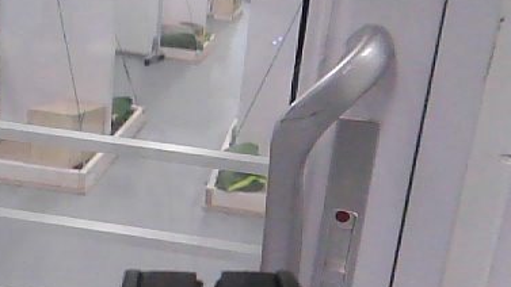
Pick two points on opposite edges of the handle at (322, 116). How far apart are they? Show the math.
Real size ≈ 15.3 cm
Edge pixels: (261, 255), (362, 27)
Apparent size = √((362 − 261)² + (255 − 27)²) = 249 px
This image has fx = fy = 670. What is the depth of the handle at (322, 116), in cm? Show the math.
Depth = focal length × real size / apparent size = 670 × 15.3 / 249 = 41.2 cm
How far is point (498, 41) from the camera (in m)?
0.410
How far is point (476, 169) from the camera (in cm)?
43.7
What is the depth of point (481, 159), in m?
0.435
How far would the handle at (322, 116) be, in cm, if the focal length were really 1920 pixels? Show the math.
Depth = focal length × real size / apparent size = 1920 × 15.3 / 249 = 118.0 cm
